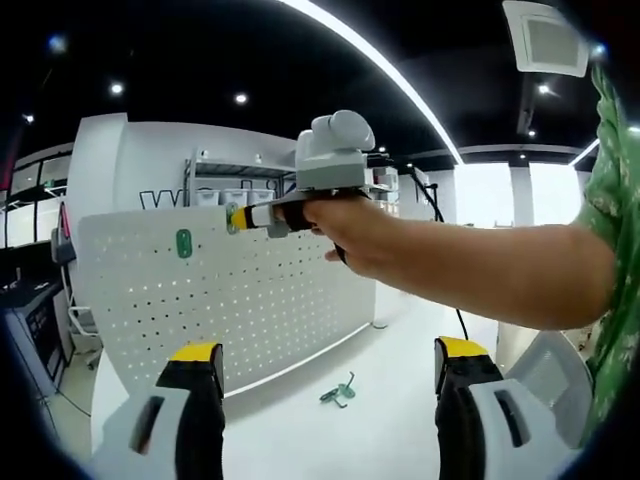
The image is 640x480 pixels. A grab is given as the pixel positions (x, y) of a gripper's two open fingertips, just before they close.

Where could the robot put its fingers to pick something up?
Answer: [[317, 394], [336, 401]]

